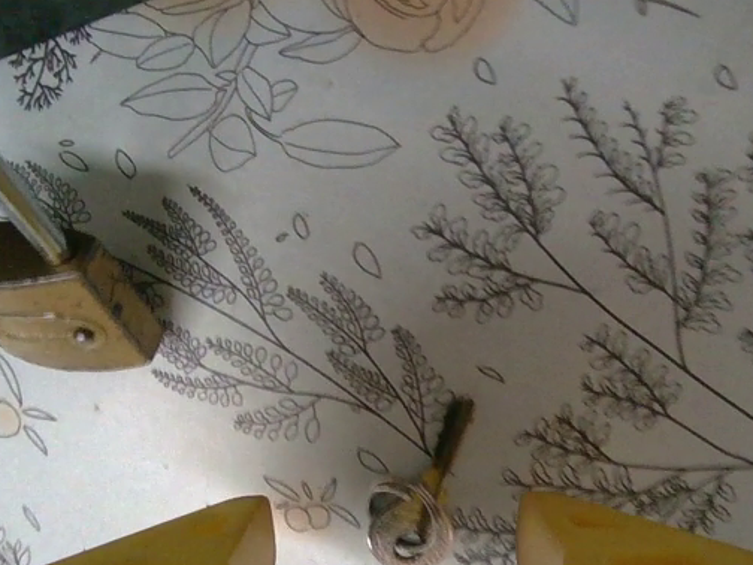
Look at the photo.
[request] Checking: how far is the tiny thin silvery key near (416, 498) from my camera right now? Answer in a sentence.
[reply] In camera coordinates, the tiny thin silvery key near (416, 498) has a depth of 10.6 centimetres.
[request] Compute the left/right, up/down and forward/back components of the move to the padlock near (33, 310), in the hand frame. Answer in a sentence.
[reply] Relative to the gripper's fingertips, the padlock near (33, 310) is positioned 5.5 centimetres to the left, 3.3 centimetres up and 1.0 centimetres forward.
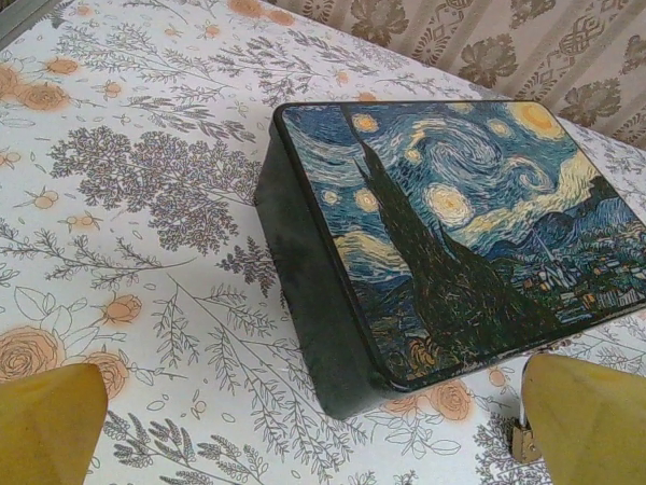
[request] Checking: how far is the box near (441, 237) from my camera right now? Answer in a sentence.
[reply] In camera coordinates, the box near (441, 237) has a depth of 23.5 centimetres.
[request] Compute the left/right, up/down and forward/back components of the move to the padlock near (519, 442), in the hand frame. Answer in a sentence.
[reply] Relative to the gripper's fingertips, the padlock near (519, 442) is positioned 13.1 centimetres to the right, 16.0 centimetres down and 10.4 centimetres forward.
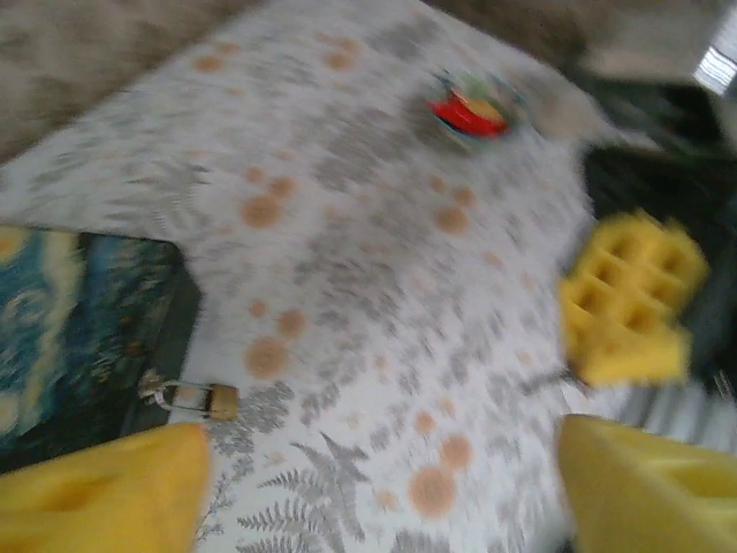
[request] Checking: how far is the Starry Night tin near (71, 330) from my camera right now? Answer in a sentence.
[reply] In camera coordinates, the Starry Night tin near (71, 330) has a depth of 34.6 centimetres.
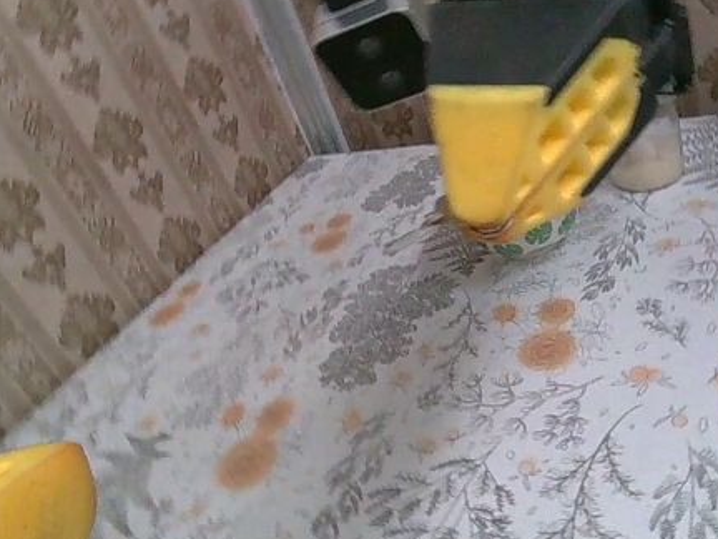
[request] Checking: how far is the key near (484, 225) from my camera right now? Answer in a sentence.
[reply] In camera coordinates, the key near (484, 225) has a depth of 17.5 centimetres.
